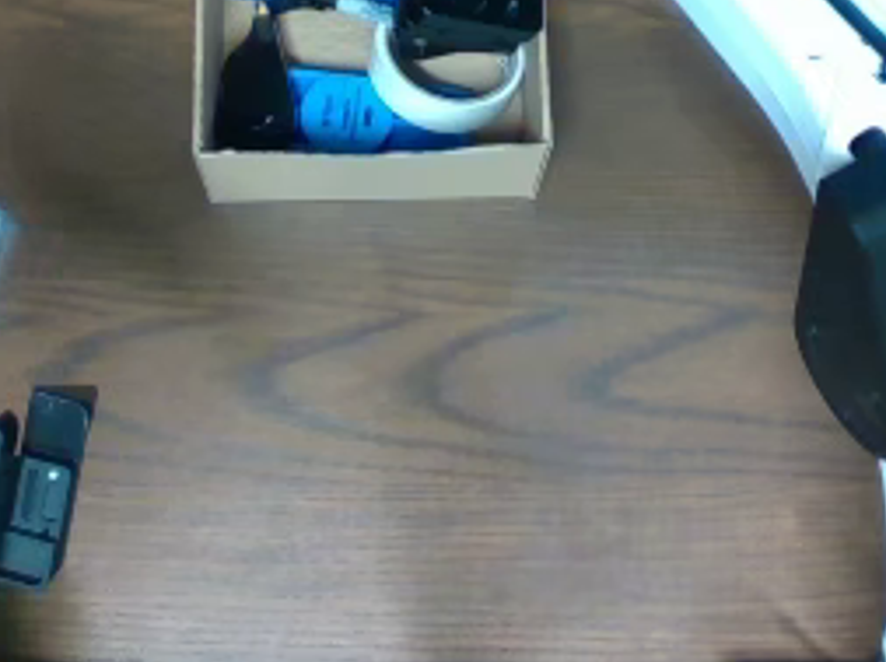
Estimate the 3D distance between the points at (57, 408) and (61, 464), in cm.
2.0
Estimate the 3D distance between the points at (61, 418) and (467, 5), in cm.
31.1
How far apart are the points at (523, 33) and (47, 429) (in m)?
0.327
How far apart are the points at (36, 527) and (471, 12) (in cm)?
33.2
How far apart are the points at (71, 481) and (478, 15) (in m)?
0.319
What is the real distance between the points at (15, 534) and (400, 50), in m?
0.372
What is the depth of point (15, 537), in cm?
55.0
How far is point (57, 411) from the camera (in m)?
0.545
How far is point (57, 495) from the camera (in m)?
0.544
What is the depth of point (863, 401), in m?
0.545
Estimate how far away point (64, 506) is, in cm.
54.7
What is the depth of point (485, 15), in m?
0.770
